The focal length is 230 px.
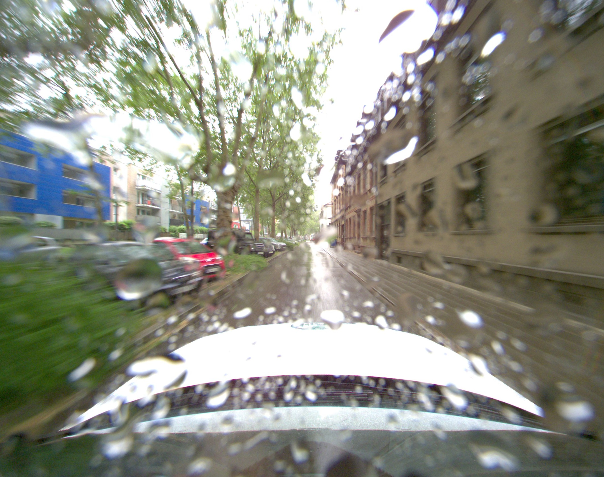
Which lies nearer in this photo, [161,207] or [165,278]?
[165,278]

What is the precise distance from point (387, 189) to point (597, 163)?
9262mm

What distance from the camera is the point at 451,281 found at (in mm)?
6989

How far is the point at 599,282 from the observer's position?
132 inches

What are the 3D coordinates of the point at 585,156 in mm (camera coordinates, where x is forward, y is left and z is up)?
(3834, -4743, 1346)

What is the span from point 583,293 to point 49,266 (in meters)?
7.61

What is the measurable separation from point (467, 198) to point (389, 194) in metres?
5.86

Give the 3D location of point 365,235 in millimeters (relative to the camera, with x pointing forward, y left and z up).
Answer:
(18512, -4842, 106)

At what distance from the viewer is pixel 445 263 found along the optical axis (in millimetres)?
7318

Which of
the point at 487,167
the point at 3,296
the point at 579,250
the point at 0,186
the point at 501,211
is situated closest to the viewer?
the point at 3,296

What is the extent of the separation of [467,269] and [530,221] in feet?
6.91

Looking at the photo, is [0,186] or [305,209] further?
[305,209]

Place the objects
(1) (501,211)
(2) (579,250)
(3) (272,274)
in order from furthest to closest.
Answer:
(3) (272,274) > (1) (501,211) > (2) (579,250)

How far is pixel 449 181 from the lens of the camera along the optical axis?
280 inches

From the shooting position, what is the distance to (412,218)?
31.9 ft

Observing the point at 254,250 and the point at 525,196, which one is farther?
the point at 254,250

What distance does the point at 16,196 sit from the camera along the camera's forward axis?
21363 mm

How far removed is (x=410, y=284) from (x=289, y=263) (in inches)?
324

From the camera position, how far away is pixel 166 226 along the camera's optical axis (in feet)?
134

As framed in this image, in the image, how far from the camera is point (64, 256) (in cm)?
278

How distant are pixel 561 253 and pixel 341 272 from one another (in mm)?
6968

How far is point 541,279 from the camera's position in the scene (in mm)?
4222

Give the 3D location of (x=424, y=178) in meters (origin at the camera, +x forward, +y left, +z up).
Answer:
(8.64, -4.52, 2.23)
